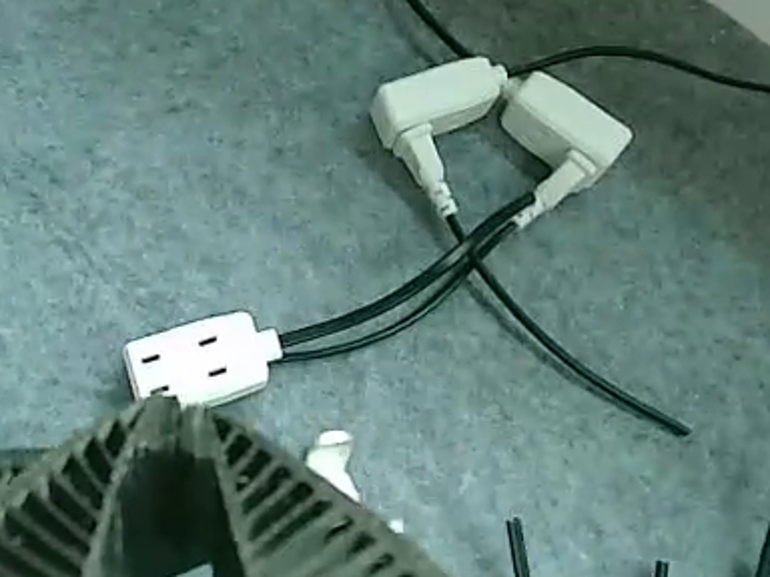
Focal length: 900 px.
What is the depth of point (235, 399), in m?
0.348
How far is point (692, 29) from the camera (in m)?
0.439
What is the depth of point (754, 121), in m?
0.424
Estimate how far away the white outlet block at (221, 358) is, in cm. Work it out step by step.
Actual size ≈ 5.6 cm
Edge pixels: (130, 384), (279, 343)
Size in the image = √((279 − 130)² + (384 − 343)²) = 155 px
Depth = focal length × actual size / size in the image = 900 × 5.6 / 155 = 32.5 cm
